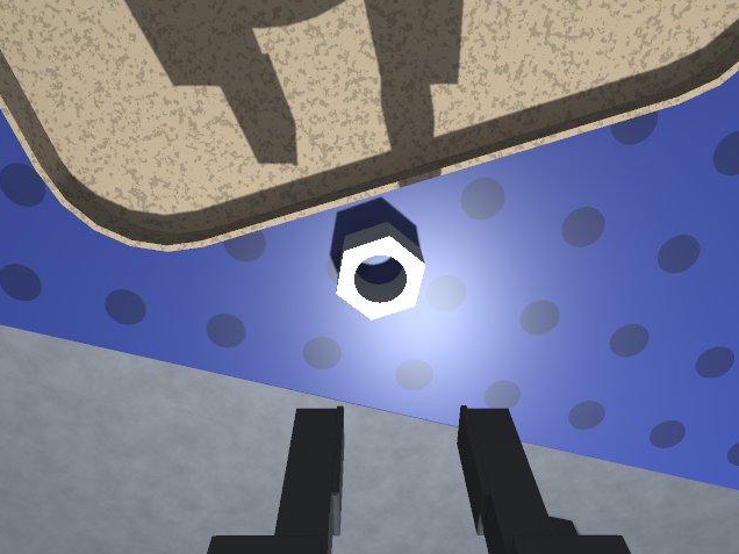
Measured from the camera, the closer of the nut at (x=387, y=292) and the surface at (x=344, y=396) is the nut at (x=387, y=292).
When the surface at (x=636, y=247) and the surface at (x=401, y=92) are compared by camera distance, the farther is the surface at (x=636, y=247).
The estimated depth of the surface at (x=438, y=339) from the camera is 237 mm.
